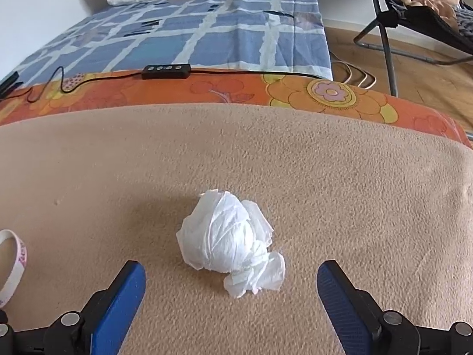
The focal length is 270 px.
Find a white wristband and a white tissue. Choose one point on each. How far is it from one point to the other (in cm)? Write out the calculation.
White wristband: at (9, 291), depth ≈ 14.4 cm
White tissue: at (226, 236), depth ≈ 13.5 cm
Offset in the image plane ≈ 17.7 cm
Depth offset = 14.4 − 13.5 = 0.9 cm
Straight-line distance = √(offset in the image plane² + depth offset²) = √(17.7² + 0.9²) = 17.7 cm
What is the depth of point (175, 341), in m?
0.132
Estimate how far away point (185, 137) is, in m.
0.220
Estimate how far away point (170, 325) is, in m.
0.138
